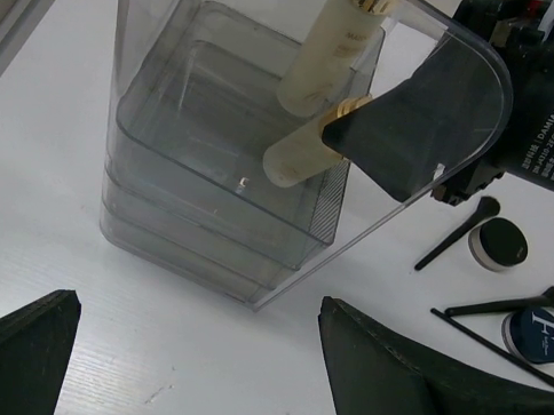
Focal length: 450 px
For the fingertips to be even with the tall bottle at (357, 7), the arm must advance 0.244 metres.
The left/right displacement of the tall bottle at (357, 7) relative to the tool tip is 0.102 metres right.
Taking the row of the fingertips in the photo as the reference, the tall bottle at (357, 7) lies above it.
